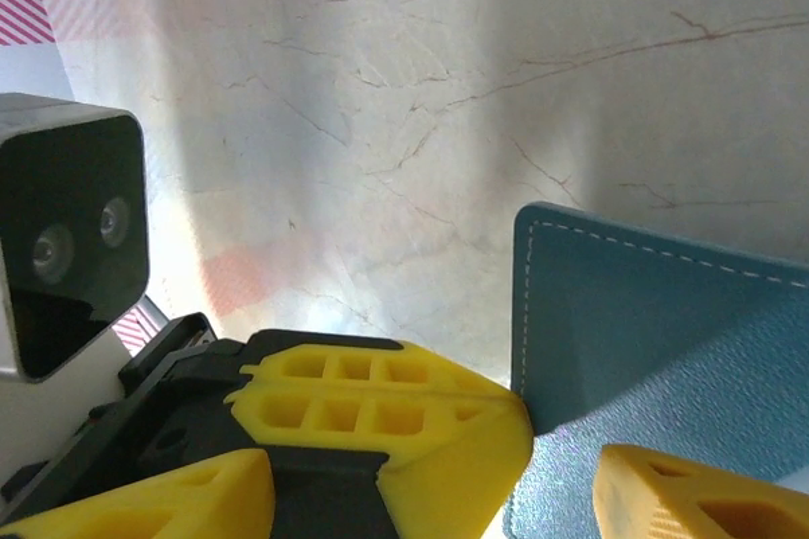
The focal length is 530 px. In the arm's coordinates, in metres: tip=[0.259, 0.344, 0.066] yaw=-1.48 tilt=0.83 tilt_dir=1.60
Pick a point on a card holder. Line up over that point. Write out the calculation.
Card holder: at (672, 356)
Spot straight below the gripper: (565, 383)
Gap right in the image ≈ 0.021 m
Gap up in the image ≈ 0.016 m
Image right, in the arm's axes = (cos(yaw), sin(yaw)) = (cos(-1.48), sin(-1.48)) = (0.091, -0.996)
Image up, in the arm's axes = (-sin(yaw), cos(yaw)) = (0.996, 0.091)
Move = gap right * image right + gap up * image up = 0.021 * (0.091, -0.996) + 0.016 * (0.996, 0.091) = (0.018, -0.019) m
Target = tip + move = (0.259, 0.344) + (0.018, -0.019) = (0.277, 0.325) m
Length of the move = sqrt(0.018^2 + (-0.019)^2) = 0.026 m
Lined up to begin with (within 0.02 m)? 0.026 >= 0.02, so no
